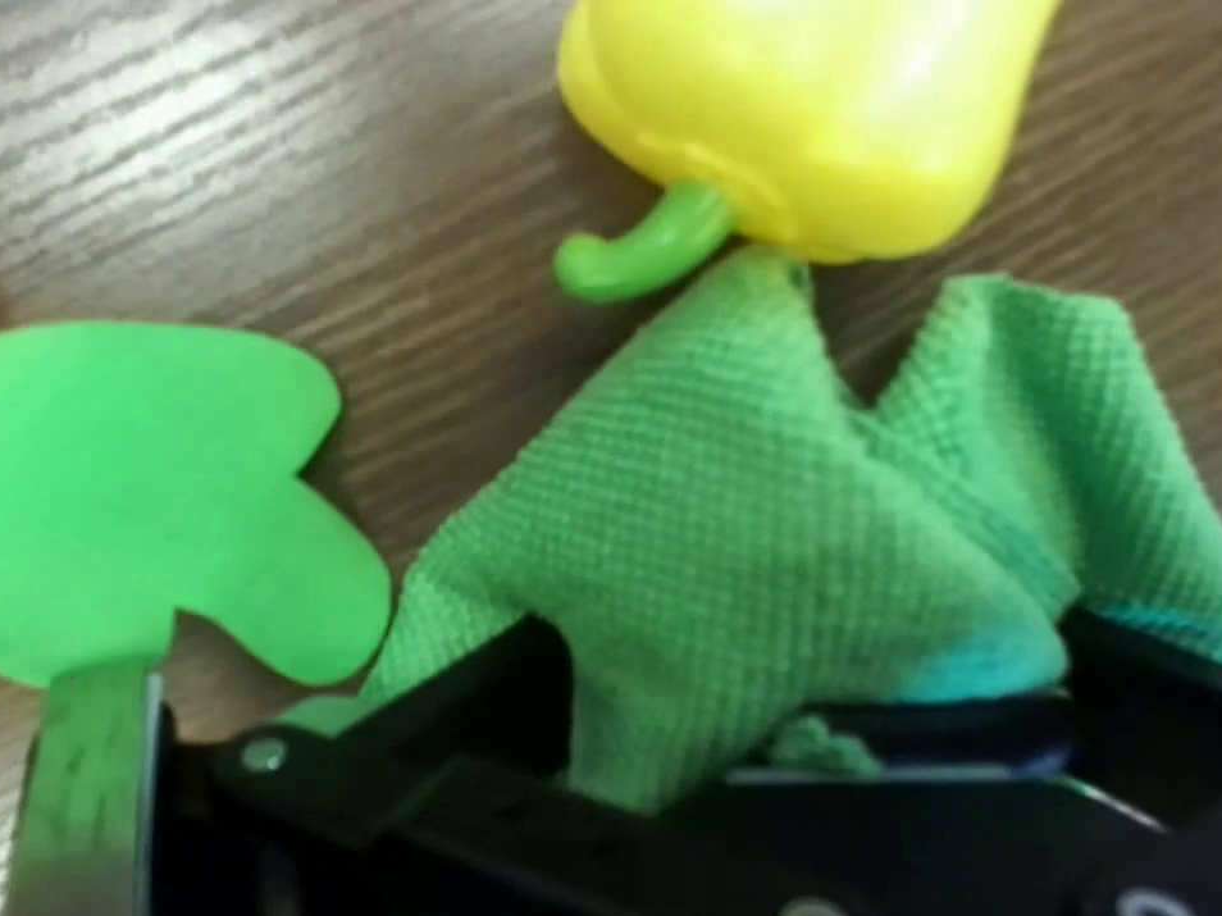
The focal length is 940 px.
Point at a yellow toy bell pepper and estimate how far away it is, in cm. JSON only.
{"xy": [820, 114], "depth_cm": 10.6}
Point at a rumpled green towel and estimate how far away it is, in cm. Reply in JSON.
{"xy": [730, 539], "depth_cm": 11.8}
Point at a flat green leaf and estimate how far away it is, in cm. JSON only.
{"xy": [64, 474], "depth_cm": 11.4}
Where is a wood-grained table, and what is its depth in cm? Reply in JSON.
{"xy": [397, 90], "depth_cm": 12.6}
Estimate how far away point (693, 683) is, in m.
0.121
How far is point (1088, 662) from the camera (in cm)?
13.0
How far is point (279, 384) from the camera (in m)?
0.130
